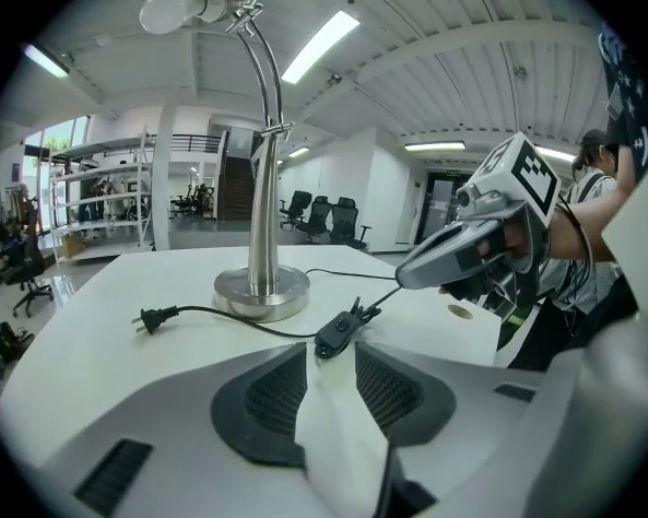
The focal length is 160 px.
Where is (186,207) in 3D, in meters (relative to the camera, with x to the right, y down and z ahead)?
(-3.677, -1.410, 3.619)

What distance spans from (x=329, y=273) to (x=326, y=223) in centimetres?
315.0

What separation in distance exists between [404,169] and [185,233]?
512.0 cm

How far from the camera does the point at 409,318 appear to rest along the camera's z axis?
0.244m

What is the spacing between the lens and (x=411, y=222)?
4.276 m

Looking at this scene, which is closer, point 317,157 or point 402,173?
point 402,173

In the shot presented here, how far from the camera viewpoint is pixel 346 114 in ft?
8.273

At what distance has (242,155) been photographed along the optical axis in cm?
378.3

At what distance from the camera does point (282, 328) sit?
19.5 cm

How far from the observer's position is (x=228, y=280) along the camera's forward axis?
236 mm

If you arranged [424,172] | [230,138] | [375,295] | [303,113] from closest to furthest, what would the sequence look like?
[375,295] < [303,113] < [230,138] < [424,172]

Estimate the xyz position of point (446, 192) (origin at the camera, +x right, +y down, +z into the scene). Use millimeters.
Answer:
(3333, -1854, 3725)

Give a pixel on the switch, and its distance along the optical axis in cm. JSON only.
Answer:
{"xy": [336, 334], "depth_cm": 14.8}

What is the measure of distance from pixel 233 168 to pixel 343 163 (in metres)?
2.866

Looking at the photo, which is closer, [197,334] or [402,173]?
[197,334]

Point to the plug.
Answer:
[156, 316]

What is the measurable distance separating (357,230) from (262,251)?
312.4 centimetres

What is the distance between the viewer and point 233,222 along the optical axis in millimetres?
3946

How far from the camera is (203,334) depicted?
0.157 meters

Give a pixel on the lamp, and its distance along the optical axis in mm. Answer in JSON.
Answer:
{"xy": [268, 204], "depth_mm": 215}
